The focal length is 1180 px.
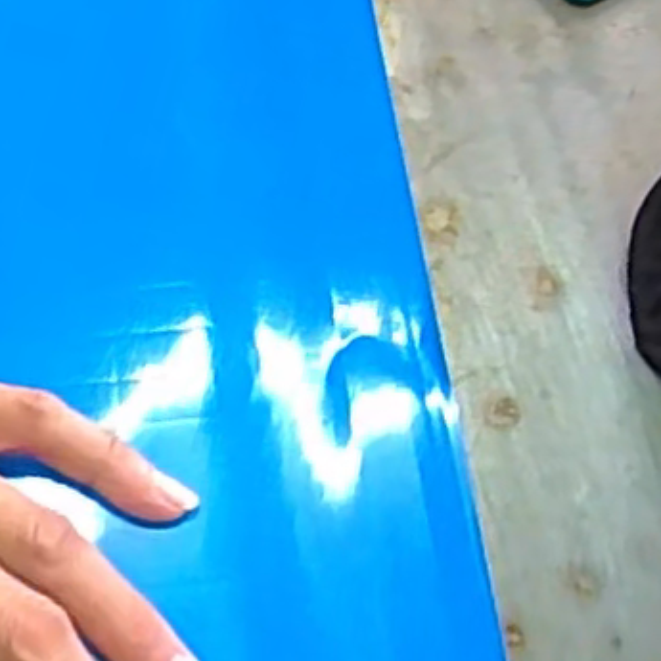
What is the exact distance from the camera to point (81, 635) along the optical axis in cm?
28.0

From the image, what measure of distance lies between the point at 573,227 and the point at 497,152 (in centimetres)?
3.2

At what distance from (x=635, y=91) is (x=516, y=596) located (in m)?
0.161

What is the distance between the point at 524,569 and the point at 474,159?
0.120m

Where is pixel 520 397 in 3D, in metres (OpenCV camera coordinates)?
(0.052, 0.018, 0.332)

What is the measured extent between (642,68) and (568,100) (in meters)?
0.028

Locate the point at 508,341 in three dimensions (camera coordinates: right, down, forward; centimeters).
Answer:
(5.0, 0.2, 33.7)

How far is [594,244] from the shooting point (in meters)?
0.348

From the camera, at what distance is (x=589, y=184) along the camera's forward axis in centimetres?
35.6

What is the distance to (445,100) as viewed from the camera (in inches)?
14.31

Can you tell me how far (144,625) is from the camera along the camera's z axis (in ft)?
0.952

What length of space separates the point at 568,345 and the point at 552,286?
18 mm

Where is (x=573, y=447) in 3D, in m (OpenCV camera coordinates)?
(0.066, 0.031, 0.328)

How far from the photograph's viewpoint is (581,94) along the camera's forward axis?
1.213 ft

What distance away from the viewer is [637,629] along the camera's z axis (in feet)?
1.031

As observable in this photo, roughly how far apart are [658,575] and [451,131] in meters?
0.138

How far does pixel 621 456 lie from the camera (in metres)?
0.329

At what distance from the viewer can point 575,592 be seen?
31.5cm
